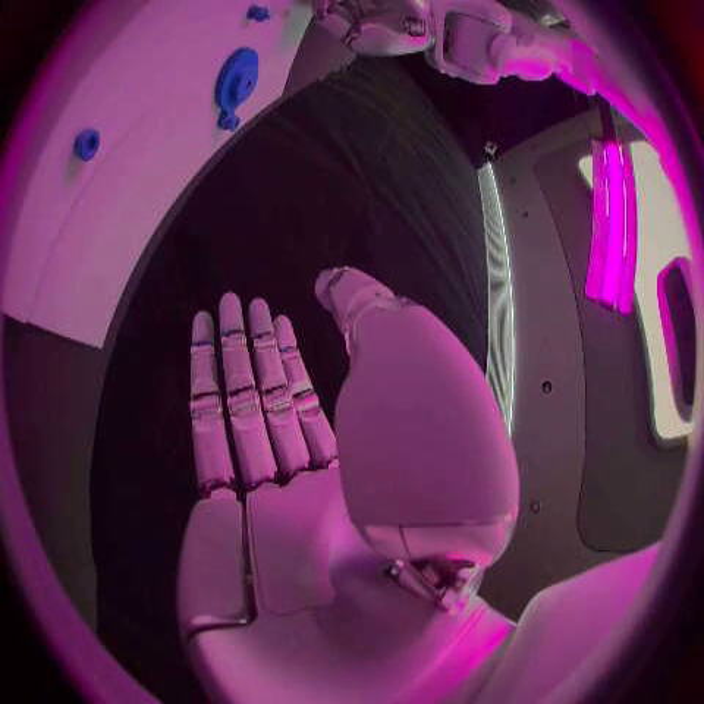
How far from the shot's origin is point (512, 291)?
149.8 cm

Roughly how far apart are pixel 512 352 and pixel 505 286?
512mm

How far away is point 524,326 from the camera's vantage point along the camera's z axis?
137.5 cm

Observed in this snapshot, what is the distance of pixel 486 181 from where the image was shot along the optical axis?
1.669 metres

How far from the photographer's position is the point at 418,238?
92.3 centimetres

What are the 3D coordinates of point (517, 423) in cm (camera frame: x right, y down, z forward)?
(145.0, 50.2, 129.6)

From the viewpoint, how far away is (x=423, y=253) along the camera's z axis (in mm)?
939

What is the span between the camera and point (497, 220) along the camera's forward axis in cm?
159.3

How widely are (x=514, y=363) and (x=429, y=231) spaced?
1283mm

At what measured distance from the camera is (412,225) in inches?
35.42

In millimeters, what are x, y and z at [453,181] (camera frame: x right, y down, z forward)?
(860, -1097, 1257)

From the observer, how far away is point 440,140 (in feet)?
4.022

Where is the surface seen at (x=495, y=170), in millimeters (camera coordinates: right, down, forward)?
(1795, -1751, 1645)

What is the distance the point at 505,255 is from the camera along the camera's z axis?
1.562 meters
